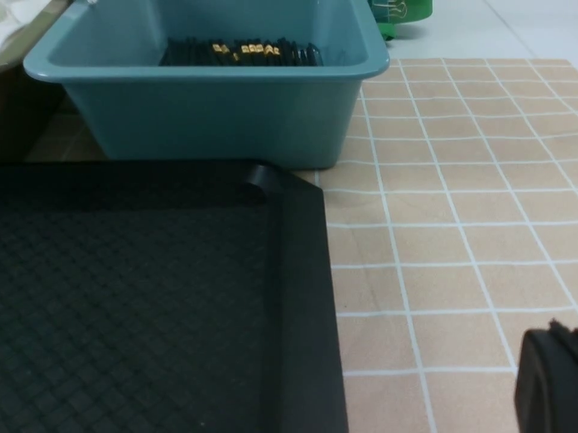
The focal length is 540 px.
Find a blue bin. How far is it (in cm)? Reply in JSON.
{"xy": [218, 119], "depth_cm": 36.0}
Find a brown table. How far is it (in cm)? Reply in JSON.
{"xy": [507, 229], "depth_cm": 36.4}
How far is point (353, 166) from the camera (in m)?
0.417
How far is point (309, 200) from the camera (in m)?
0.325
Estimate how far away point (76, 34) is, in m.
0.381
